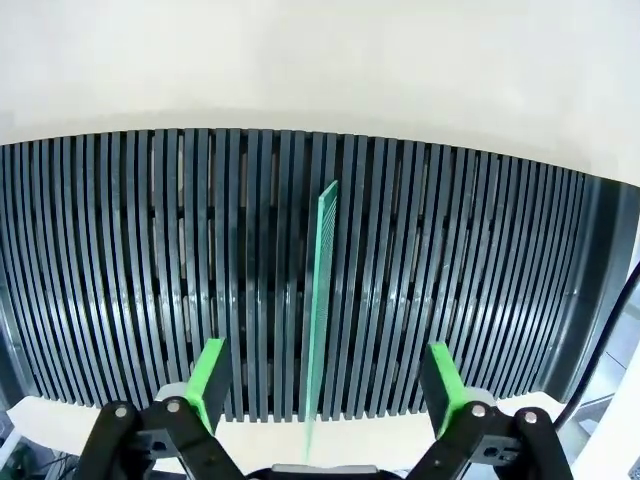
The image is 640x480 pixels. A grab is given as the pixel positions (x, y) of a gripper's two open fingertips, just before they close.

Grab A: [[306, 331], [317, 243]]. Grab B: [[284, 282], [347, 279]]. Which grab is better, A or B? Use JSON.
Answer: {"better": "B", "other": "too_narrow"}

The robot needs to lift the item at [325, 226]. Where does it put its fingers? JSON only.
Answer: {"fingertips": [[289, 300], [343, 302]]}

